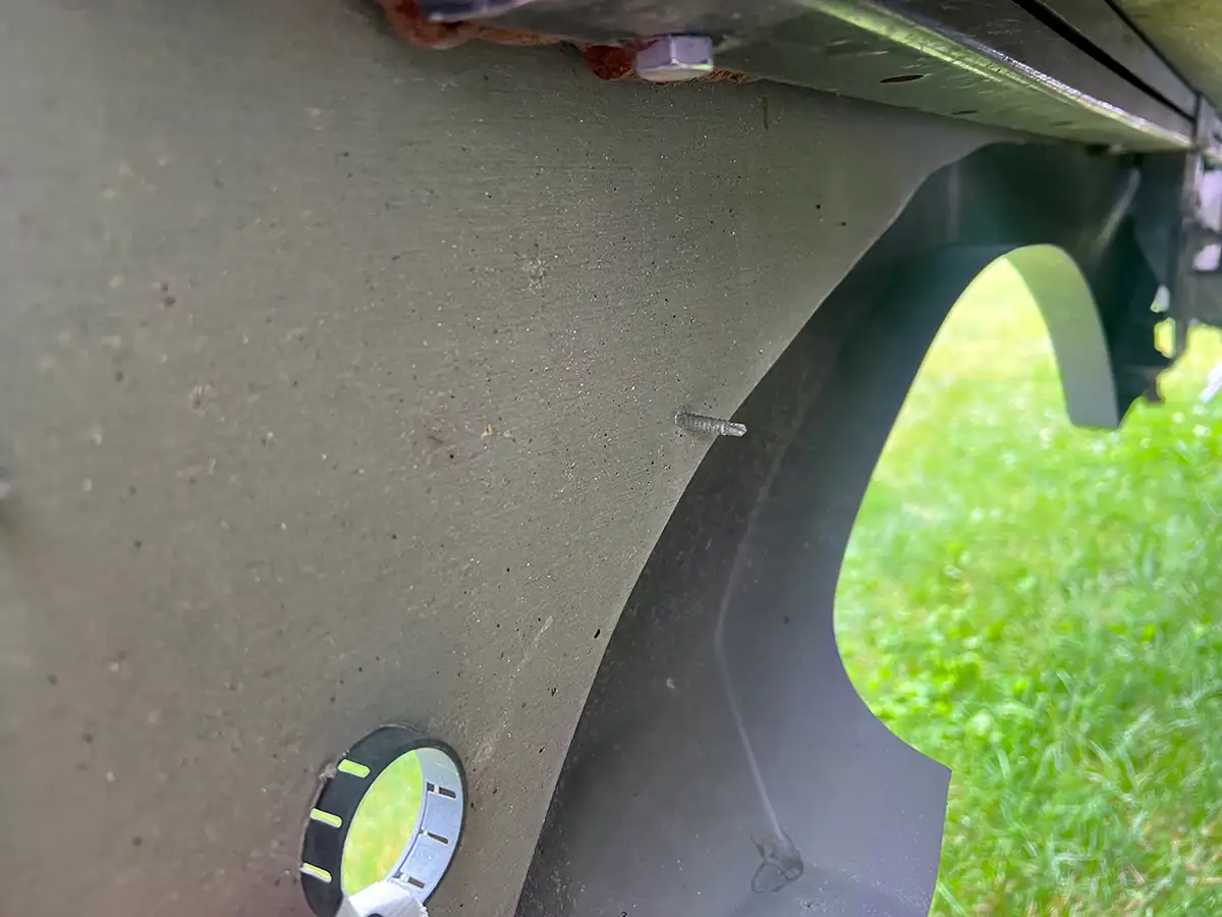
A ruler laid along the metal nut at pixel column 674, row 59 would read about 1.4 cm.
